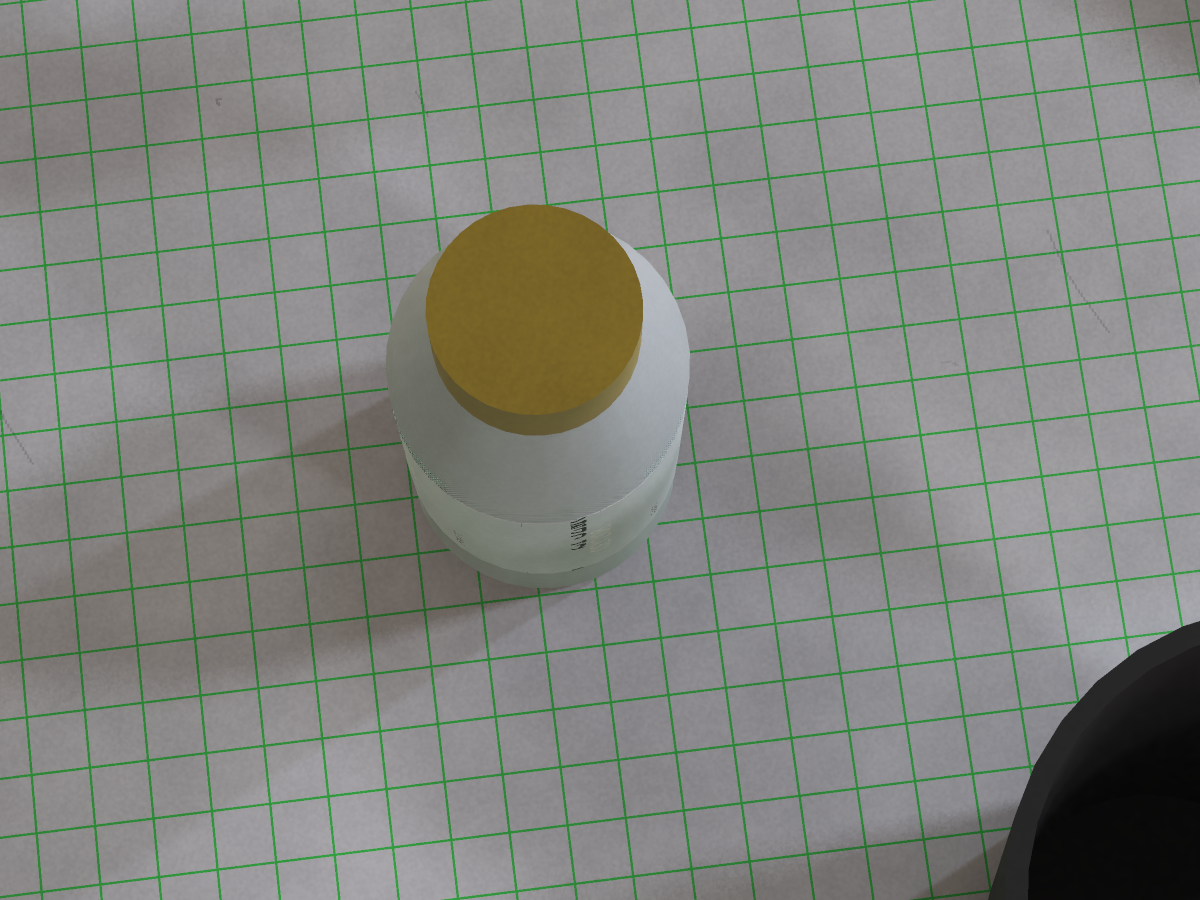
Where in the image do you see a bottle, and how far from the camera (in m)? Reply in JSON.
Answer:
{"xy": [539, 395], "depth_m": 0.396}

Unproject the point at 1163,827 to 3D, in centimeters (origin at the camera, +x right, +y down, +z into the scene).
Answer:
(9.3, 6.2, 47.8)

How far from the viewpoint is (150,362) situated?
498 mm

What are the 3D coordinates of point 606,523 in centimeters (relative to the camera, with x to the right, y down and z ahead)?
(0.1, 1.1, 44.6)

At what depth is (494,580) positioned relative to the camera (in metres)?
0.490

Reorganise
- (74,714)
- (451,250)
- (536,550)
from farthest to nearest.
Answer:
(74,714) > (536,550) > (451,250)

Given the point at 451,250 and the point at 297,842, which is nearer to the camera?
the point at 451,250

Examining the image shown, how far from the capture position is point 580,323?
15.68 inches

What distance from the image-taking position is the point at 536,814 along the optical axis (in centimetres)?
48.2

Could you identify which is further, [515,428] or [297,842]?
[297,842]

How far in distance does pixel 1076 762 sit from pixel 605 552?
0.311 feet

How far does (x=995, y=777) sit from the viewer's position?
1.586 feet

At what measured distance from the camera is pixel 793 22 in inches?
20.14

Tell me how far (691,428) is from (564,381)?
0.101 meters

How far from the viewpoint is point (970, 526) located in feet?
1.616

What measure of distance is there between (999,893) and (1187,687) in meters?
0.040

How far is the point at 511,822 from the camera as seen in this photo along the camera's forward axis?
481mm

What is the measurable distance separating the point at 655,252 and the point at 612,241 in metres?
0.102
